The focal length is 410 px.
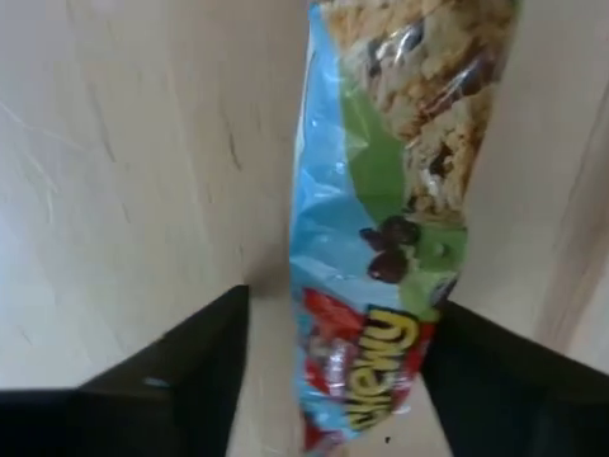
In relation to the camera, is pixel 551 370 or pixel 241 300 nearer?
pixel 551 370

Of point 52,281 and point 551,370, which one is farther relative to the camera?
point 52,281

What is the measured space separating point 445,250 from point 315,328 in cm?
3.2

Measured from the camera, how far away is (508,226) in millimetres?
112

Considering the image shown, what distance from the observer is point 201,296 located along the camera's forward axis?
0.119 metres

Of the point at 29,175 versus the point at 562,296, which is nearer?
the point at 29,175

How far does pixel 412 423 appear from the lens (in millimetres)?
152

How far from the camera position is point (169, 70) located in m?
0.087

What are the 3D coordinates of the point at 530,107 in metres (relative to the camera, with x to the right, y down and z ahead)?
(0.052, -0.028, 0.096)

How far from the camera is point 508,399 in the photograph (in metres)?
0.065

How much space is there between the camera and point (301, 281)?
8.5 cm

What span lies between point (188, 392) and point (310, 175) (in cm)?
4.3

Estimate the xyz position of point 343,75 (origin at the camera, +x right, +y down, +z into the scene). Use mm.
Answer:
(6, -25, 68)

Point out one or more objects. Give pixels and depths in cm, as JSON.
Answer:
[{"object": "table bar", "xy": [383, 229], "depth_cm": 7.7}]

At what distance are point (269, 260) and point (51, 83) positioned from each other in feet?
0.216

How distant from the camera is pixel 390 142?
0.071 m

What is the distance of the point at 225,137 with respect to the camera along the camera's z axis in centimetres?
9.5

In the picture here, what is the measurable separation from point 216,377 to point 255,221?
0.044m
